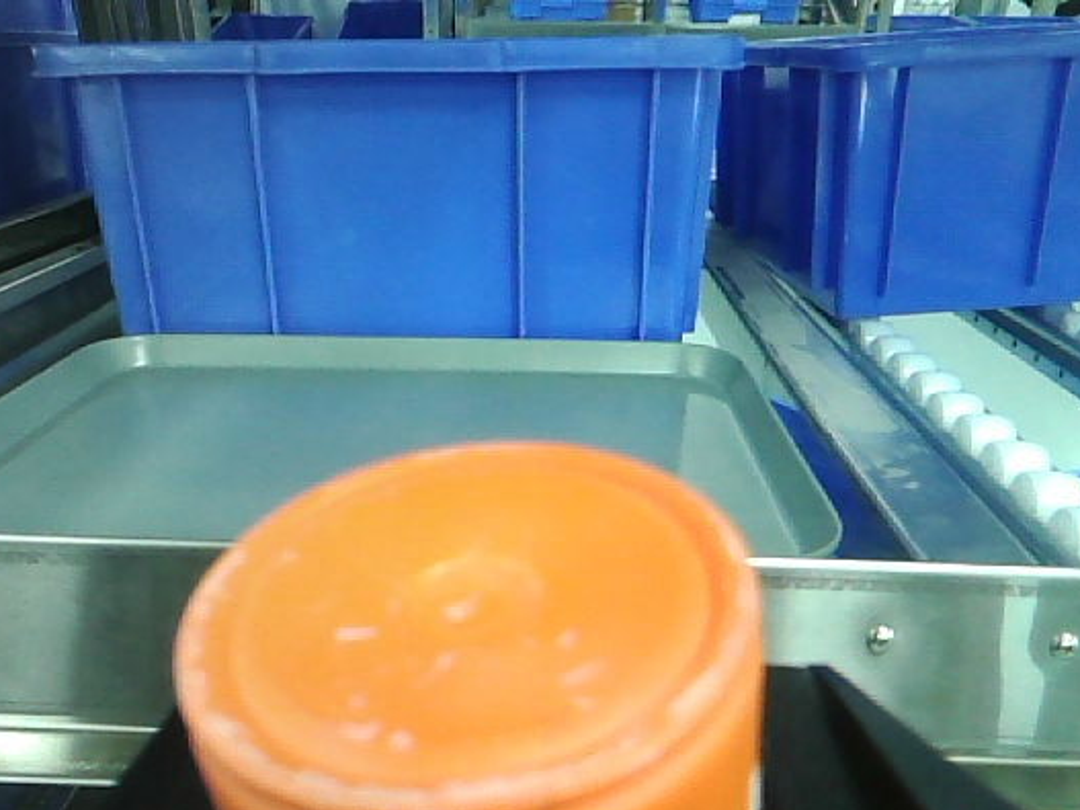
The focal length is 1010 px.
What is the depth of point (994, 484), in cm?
39.1
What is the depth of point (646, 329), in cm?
57.2
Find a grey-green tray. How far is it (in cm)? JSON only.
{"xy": [160, 435], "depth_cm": 48.1}
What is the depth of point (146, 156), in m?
0.543
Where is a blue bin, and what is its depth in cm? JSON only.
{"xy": [503, 189], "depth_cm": 54.3}
